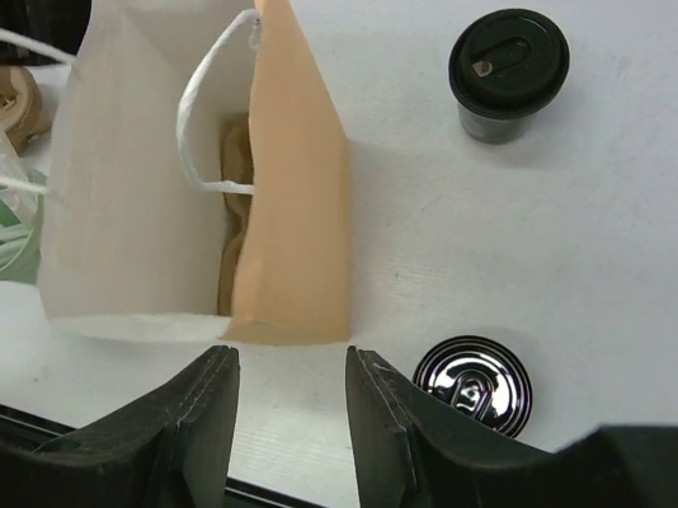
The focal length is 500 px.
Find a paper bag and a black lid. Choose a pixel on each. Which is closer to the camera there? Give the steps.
Paper bag: at (135, 240), depth ≈ 33.6 cm
Black lid: at (511, 56), depth ≈ 37.9 cm
Compare the depths: 33.6 < 37.9
Answer: paper bag
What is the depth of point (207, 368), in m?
0.117
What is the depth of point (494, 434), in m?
0.081
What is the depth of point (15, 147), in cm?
59.4
